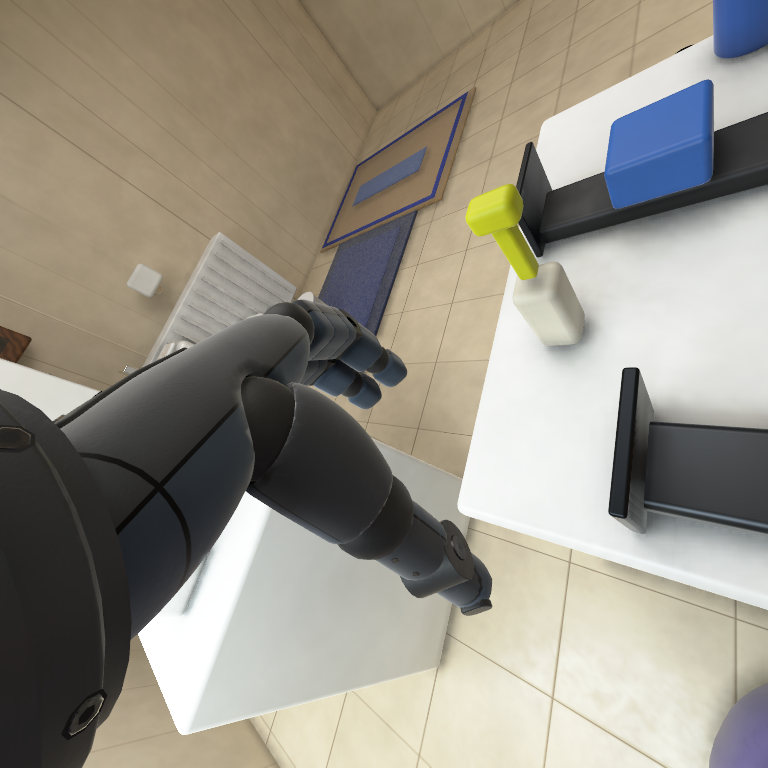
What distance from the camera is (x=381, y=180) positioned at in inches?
115.02

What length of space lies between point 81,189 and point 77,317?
77.7cm

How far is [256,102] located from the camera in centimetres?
285.5

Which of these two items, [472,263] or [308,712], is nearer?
[308,712]

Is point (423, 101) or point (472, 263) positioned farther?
point (423, 101)

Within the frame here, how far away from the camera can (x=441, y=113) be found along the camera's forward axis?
2741mm

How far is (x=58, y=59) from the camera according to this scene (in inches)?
78.90

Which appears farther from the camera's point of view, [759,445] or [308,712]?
[308,712]

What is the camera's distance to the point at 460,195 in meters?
2.172

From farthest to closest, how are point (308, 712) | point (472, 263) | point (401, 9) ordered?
point (401, 9) → point (472, 263) → point (308, 712)

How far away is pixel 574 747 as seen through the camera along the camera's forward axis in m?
0.876

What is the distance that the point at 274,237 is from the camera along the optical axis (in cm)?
297.8

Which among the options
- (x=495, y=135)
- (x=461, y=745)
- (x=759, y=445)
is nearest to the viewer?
(x=759, y=445)

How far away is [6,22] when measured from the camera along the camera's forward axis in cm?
185.8

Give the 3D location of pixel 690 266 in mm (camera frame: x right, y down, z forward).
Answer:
(333, -128, 373)

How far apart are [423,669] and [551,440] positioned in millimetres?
1086

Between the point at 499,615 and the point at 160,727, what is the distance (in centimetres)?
145.9

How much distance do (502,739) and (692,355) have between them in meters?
1.213

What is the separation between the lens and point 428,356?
177.8 cm

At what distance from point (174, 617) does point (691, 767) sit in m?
1.176

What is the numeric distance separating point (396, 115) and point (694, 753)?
4437mm

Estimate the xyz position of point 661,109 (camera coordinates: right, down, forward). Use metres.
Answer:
(0.300, -0.297, 0.371)

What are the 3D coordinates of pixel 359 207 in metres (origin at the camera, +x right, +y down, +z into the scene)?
(-0.216, -1.557, 3.032)
